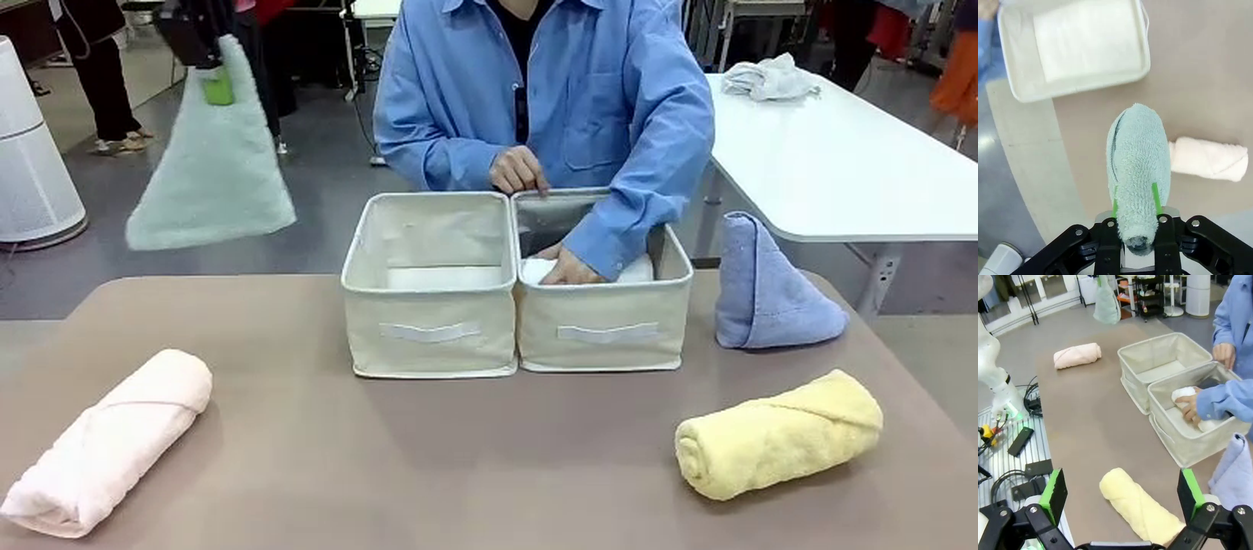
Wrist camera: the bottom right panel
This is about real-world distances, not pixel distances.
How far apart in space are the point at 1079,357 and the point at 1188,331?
92.18 inches

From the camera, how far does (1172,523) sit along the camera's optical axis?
39.2 cm

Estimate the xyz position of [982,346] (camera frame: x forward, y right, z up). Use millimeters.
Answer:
(704, -544, 272)

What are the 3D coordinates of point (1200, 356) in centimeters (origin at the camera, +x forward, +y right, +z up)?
(70.2, 31.3, 20.6)

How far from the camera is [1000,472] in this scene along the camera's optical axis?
79.1 centimetres

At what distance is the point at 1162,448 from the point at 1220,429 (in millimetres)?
192

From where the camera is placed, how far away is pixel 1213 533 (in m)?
0.087

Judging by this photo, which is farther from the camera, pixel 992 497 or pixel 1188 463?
pixel 992 497

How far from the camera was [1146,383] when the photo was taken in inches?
23.23

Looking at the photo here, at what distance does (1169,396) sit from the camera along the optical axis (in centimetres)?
64.8

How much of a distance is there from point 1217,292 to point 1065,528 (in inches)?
194.36

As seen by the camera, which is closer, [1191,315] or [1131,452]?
[1131,452]

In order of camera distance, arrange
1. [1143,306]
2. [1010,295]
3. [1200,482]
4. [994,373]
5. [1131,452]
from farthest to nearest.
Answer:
[1010,295]
[1143,306]
[994,373]
[1131,452]
[1200,482]

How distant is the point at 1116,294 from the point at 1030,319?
1.801m

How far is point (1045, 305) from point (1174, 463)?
4.068 meters

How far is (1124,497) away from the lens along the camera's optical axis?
0.447 meters

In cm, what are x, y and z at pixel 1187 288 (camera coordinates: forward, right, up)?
(267.5, 109.7, 191.4)

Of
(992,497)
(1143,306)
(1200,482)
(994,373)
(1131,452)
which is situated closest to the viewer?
(1200,482)

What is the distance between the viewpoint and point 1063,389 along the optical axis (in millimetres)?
843

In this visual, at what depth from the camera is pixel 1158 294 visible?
9.078 ft

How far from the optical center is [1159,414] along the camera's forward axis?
21.61 inches

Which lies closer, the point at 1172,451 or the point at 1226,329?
the point at 1172,451

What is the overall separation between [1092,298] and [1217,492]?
13.519 ft
